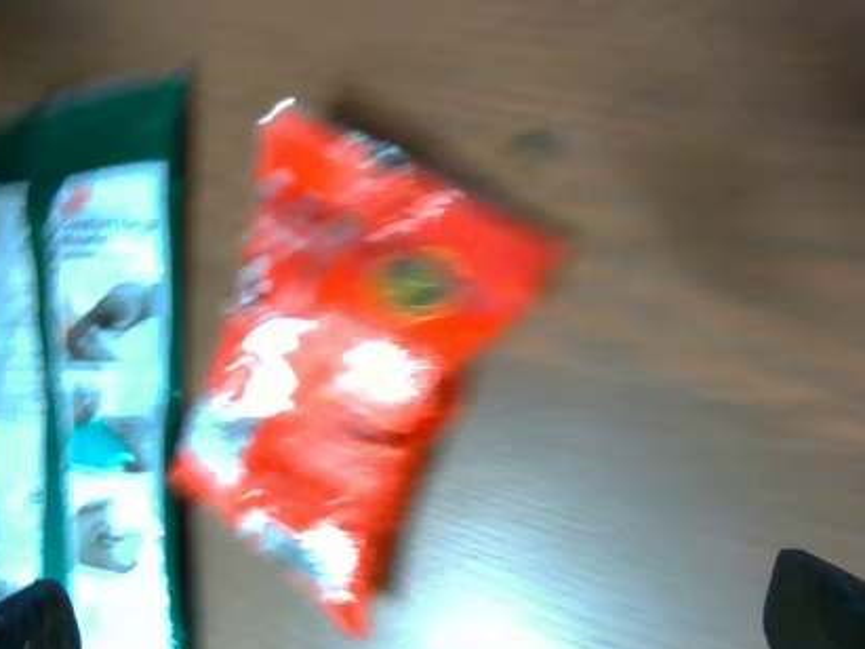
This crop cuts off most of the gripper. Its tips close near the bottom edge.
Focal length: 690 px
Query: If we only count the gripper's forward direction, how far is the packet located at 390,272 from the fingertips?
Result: In the pointing direction, the distance still to close between the jaws and the packet located at 390,272 is 0.152 meters.
